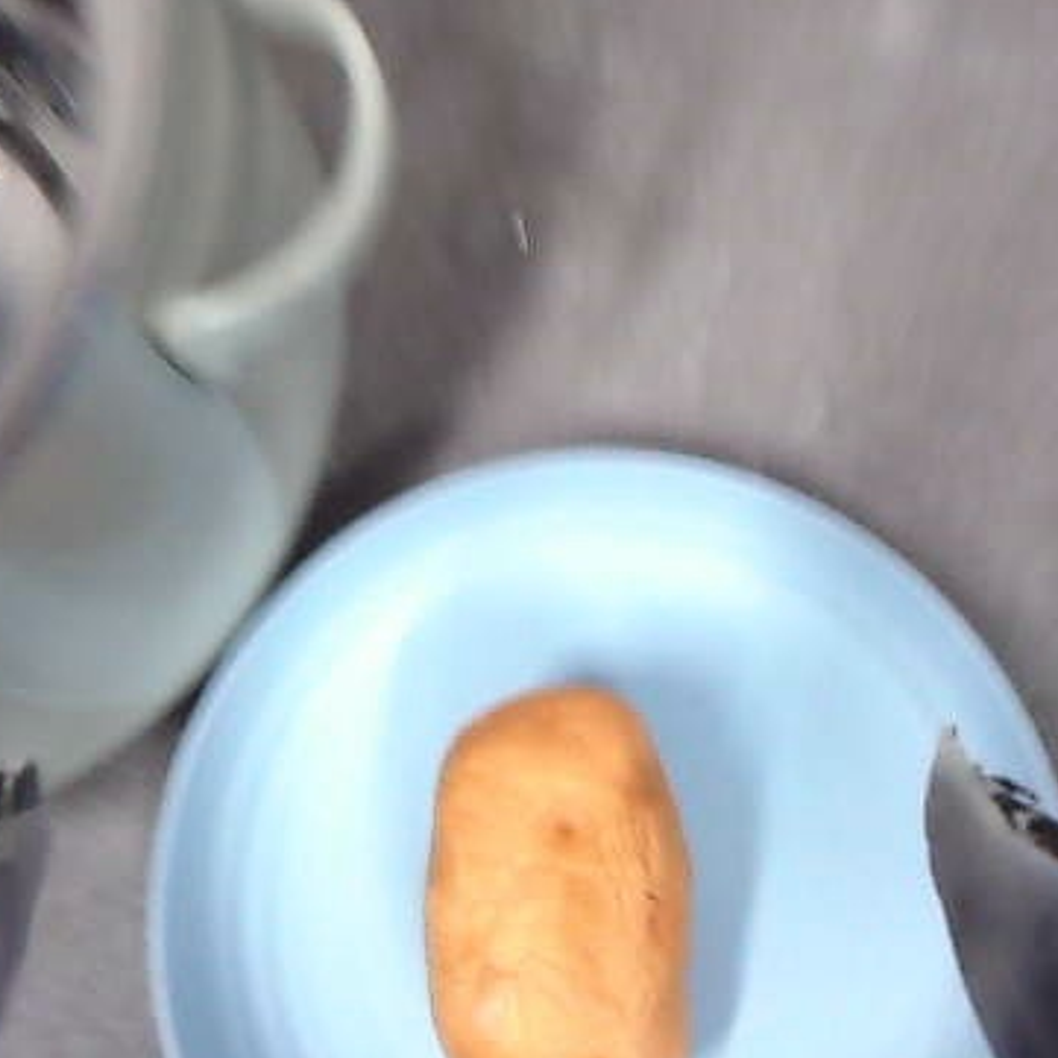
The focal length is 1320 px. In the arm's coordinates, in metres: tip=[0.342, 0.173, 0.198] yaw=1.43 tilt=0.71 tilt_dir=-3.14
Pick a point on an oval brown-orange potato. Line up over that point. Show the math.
Oval brown-orange potato: pixel (561, 877)
Going straight down, the gripper lands at: (571, 897)
Gap right in the picture: about -0.002 m
Gap up in the picture: about 0.004 m
Picture right, in the arm's axes = (cos(yaw), sin(yaw)) = (cos(1.43), sin(1.43)) = (0.140, 0.990)
Picture up, in the arm's axes = (-sin(yaw), cos(yaw)) = (-0.990, 0.140)
Move = gap right * picture right + gap up * picture up = -0.002 * (0.140, 0.990) + 0.004 * (-0.990, 0.140) = (-0.004, -0.001) m
Target = tip + move = (0.342, 0.173) + (-0.004, -0.001) = (0.338, 0.172) m
Length of the move = sqrt((-0.004)^2 + (-0.001)^2) = 0.004 m
Lined up to begin with (within 0.02 m)? 0.004 < 0.02, so yes
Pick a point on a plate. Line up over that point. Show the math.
Plate: pixel (795, 663)
Going straight down, the gripper lands at: (571, 897)
Gap right in the picture: about 0.052 m
Gap up in the picture: about 0.057 m
Picture right, in the arm's axes = (cos(yaw), sin(yaw)) = (cos(1.43), sin(1.43)) = (0.140, 0.990)
Picture up, in the arm's axes = (-sin(yaw), cos(yaw)) = (-0.990, 0.140)
Move = gap right * picture right + gap up * picture up = 0.052 * (0.140, 0.990) + 0.057 * (-0.990, 0.140) = (-0.049, 0.059) m
Target = tip + move = (0.342, 0.173) + (-0.049, 0.059) = (0.293, 0.232) m
Length of the move = sqrt((-0.049)^2 + 0.059^2) = 0.077 m
Lined up to begin with (within 0.02 m)? 0.077 >= 0.02, so no
